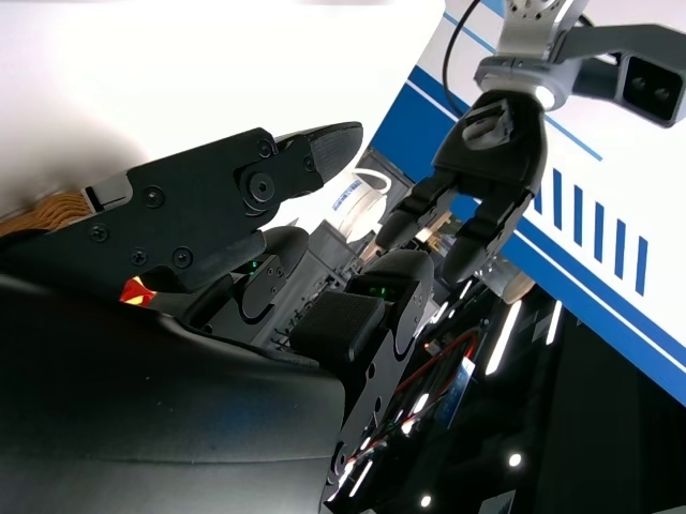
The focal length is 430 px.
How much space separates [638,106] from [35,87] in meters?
0.373

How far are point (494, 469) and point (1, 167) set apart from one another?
395.9 cm

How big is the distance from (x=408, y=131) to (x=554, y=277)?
0.579 m

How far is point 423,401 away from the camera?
5141mm

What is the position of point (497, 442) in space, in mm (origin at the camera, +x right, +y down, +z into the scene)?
(1326, 1601, 3664)

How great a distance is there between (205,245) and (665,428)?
3.411 metres

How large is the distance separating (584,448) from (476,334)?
7.542 ft

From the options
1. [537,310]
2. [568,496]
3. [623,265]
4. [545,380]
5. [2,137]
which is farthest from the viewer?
[537,310]

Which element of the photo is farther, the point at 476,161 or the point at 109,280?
the point at 476,161

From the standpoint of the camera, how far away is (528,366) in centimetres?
408.2

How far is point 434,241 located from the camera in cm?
159.0

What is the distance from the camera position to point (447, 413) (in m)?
4.509

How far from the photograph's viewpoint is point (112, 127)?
0.256m

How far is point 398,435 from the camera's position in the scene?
4956 mm

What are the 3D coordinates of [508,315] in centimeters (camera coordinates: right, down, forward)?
(191.7, 65.7, 497.0)

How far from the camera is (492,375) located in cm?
445.5

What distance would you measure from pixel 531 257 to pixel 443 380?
430.1 cm

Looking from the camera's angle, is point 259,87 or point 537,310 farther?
point 537,310

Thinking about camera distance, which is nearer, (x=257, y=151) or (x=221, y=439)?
(x=221, y=439)

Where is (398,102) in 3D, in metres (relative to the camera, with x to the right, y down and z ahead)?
(0.149, -0.448, 1.201)

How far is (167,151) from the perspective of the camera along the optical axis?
0.308 m

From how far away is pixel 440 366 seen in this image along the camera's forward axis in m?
5.303

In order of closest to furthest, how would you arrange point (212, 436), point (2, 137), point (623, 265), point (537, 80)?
point (212, 436), point (2, 137), point (537, 80), point (623, 265)
